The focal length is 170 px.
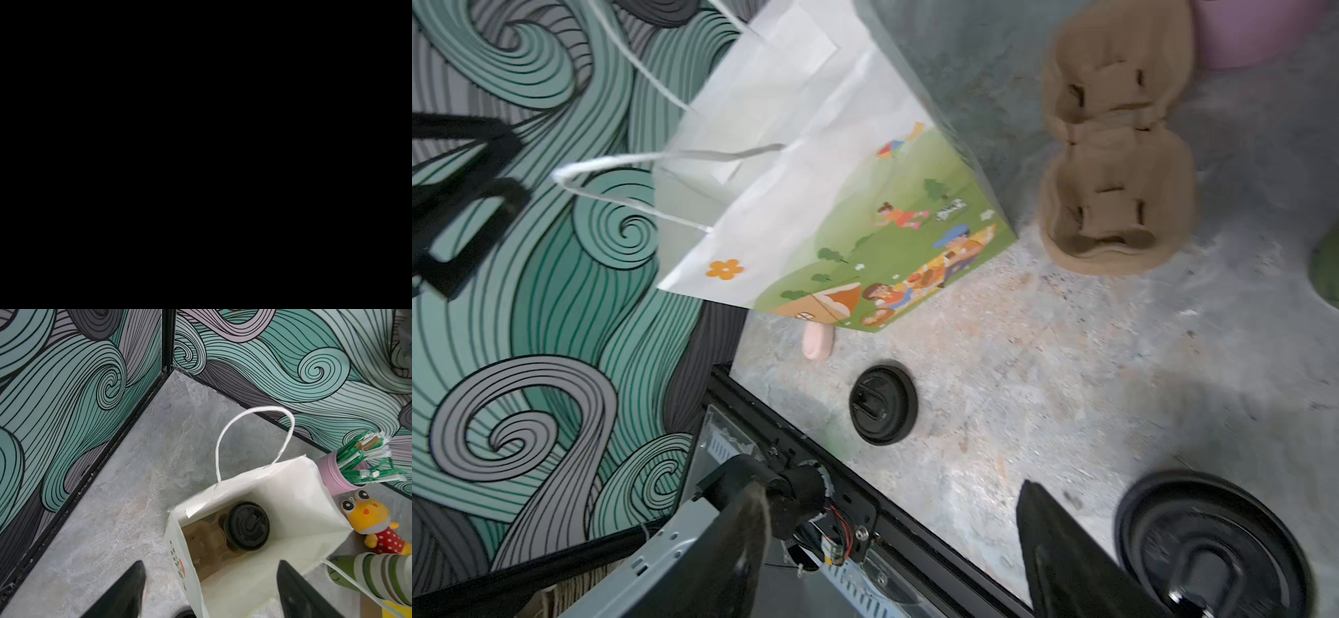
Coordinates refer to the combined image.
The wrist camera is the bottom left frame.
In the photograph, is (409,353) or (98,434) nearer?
(409,353)

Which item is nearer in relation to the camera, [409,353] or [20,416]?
[20,416]

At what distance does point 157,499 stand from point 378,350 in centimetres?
62.5

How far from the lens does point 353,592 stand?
0.458 meters

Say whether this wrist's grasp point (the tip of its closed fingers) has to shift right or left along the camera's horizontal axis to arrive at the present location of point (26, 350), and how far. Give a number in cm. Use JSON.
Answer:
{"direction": "left", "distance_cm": 23.2}

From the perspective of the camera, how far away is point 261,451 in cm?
56.4

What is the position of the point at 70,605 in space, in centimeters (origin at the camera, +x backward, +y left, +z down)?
(-32.4, 25.3, 24.8)

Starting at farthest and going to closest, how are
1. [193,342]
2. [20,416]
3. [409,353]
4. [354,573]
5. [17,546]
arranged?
[193,342], [354,573], [17,546], [409,353], [20,416]

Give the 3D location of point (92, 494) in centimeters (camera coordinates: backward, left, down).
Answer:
(-40.3, 25.9, 6.7)

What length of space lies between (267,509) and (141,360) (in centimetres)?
49.5

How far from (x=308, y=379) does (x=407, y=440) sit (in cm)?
38.2

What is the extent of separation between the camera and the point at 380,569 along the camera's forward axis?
335mm

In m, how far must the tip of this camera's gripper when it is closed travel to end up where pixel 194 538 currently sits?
0.318

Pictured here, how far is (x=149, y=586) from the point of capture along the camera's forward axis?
0.362 metres

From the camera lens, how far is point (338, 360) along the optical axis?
0.450 meters

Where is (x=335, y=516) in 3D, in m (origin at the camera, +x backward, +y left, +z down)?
(-0.238, -0.185, 0.070)

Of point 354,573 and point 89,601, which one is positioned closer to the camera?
point 89,601

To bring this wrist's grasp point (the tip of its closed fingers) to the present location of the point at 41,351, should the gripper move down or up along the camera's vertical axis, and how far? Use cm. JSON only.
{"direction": "up", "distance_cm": 19.9}

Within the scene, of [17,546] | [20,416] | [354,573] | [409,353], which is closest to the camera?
[20,416]

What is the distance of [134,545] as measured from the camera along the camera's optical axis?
15.14 inches

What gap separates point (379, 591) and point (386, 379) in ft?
1.549

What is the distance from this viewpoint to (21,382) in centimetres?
24.4

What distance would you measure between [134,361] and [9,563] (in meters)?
0.491

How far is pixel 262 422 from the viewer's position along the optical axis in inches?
24.19

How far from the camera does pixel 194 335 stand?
53.8 cm

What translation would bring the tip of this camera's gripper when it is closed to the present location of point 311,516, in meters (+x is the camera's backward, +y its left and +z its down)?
(-0.177, -0.166, 0.027)

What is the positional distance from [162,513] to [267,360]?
501mm
